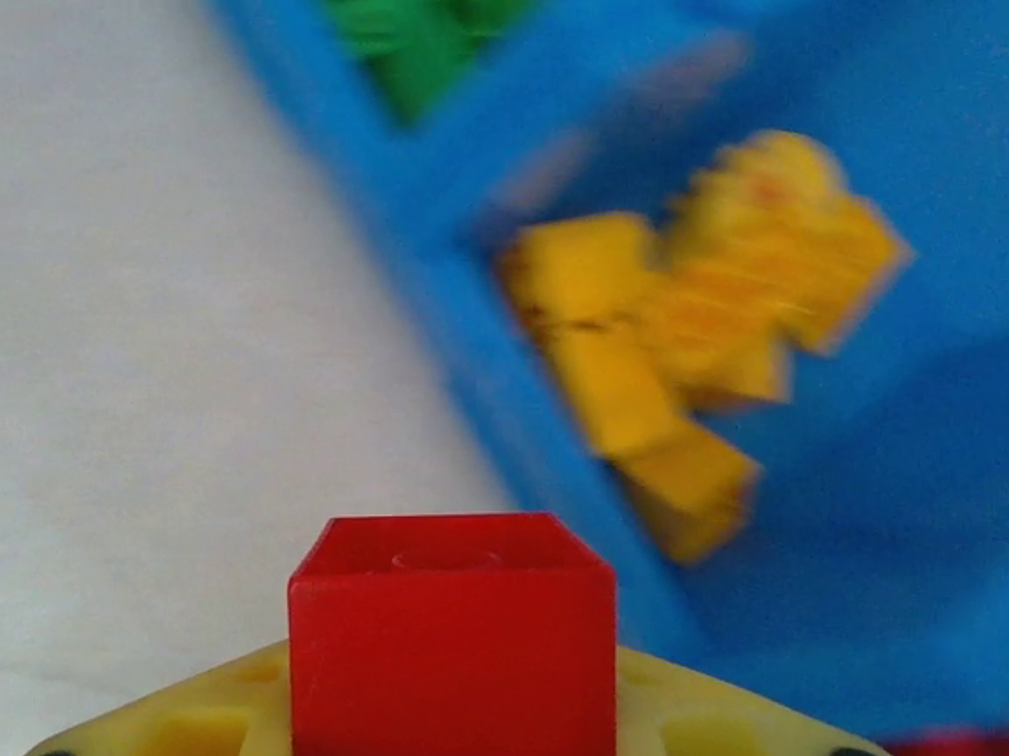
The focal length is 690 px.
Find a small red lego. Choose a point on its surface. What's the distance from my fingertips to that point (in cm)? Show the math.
Where the fingertips would meet: pixel (451, 679), depth: about 9.3 cm
Small red lego: pixel (454, 637), depth: about 5.9 cm
Ahead = object depth - fingertip depth = 5.9 - 9.3 = -3.4 cm
Right of the fingertips: about 0.0 cm
Down from the fingertips: about -1.6 cm
Distance = sqrt(ahead^2 + right^2 + down^2) = sqrt((-3.4)^2 + 0.0^2 + (-1.6)^2) = 3.8 cm
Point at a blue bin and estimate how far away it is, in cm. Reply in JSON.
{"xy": [859, 602], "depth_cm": 16.3}
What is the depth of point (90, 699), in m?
0.194
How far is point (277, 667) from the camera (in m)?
0.081
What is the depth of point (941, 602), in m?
0.146
